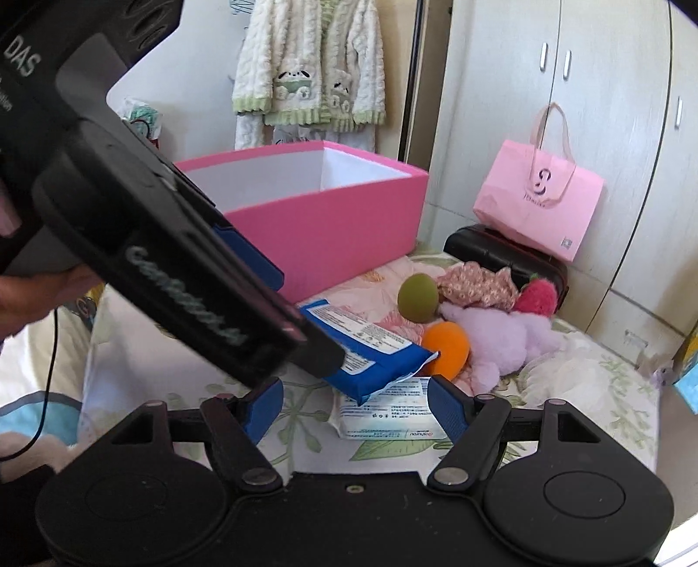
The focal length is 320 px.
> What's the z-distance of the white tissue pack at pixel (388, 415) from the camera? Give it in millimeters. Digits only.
200
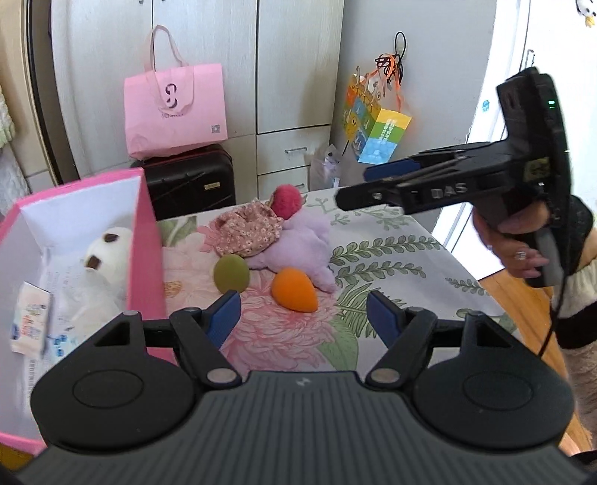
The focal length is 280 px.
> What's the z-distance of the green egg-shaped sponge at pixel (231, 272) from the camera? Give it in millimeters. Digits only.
279
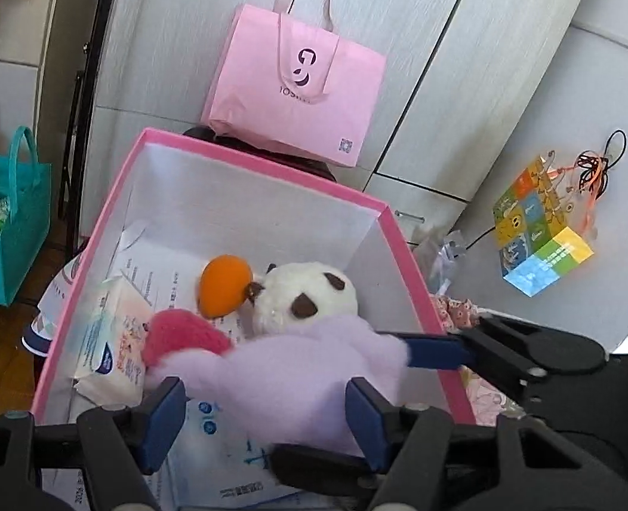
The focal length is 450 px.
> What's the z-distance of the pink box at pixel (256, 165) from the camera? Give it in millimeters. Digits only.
329
